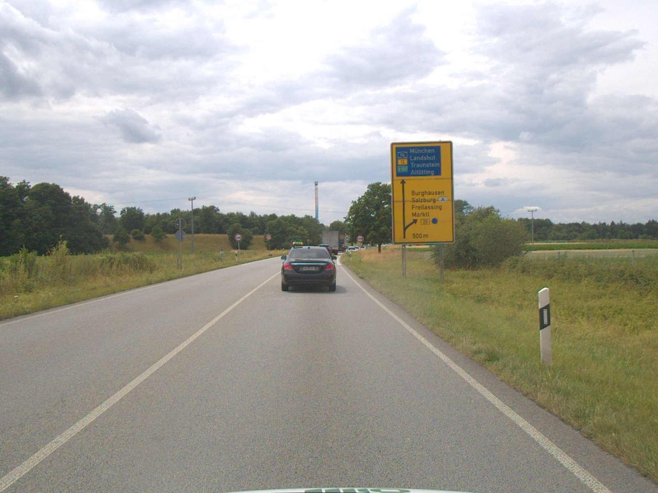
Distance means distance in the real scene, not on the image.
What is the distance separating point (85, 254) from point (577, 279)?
2478 centimetres

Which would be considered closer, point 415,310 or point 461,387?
point 461,387

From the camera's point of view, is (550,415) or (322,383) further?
(322,383)

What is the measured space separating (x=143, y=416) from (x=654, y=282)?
1742 centimetres

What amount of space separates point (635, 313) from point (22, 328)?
13170mm

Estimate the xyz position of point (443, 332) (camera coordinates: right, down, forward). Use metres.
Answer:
(1.98, 1.43, 11.50)

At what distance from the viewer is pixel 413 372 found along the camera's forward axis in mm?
8220

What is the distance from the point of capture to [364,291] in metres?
22.3

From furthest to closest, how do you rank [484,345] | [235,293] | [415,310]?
[235,293]
[415,310]
[484,345]

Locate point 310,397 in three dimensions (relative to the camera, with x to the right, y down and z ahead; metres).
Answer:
(-0.19, 1.47, 6.79)

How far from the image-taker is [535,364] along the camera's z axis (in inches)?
309

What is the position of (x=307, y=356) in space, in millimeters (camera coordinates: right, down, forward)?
(-302, 1467, 9278)

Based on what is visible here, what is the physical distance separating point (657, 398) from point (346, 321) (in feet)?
24.3

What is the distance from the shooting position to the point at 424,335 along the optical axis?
11.6m

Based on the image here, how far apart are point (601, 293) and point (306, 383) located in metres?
15.5

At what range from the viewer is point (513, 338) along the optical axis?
1071 centimetres

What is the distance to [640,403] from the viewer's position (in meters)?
6.54

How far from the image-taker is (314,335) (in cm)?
1144

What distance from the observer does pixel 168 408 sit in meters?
6.34

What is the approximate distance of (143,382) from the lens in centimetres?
754

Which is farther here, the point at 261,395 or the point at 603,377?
the point at 603,377

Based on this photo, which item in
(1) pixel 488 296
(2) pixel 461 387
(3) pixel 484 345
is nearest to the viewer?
(2) pixel 461 387

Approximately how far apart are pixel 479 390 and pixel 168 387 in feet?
10.9
